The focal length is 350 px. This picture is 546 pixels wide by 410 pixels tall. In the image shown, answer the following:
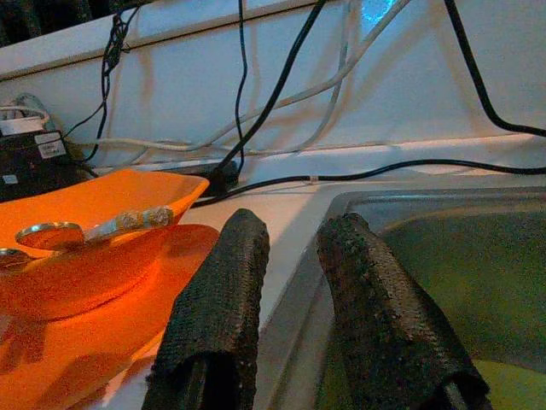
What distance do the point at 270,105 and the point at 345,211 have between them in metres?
0.127

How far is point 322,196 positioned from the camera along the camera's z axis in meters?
0.363

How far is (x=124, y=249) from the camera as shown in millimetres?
194

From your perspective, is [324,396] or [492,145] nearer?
[324,396]

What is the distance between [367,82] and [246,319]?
34.6 cm

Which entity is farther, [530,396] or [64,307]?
[530,396]

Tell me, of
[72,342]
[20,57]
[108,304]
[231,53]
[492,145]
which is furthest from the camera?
[20,57]

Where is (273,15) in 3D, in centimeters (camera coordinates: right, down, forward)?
(-0.1, -19.7, 36.6)

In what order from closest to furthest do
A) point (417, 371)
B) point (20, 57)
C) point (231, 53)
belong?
point (417, 371) → point (231, 53) → point (20, 57)

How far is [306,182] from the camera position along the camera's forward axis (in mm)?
410

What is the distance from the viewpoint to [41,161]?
0.473m

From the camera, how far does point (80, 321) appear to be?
205mm

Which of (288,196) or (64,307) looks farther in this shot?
(288,196)

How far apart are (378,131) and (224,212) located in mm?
191

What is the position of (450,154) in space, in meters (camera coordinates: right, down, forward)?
(0.185, -0.049, 0.359)

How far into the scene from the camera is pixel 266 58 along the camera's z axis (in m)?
0.380

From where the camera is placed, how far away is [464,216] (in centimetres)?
28.4

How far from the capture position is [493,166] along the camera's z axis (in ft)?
1.114

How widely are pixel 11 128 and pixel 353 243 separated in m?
0.542

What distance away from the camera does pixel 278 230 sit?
11.85 inches

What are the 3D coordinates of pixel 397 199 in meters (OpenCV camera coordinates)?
(0.114, -0.001, 0.320)

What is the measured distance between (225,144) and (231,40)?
12.1 cm

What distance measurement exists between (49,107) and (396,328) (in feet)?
2.087
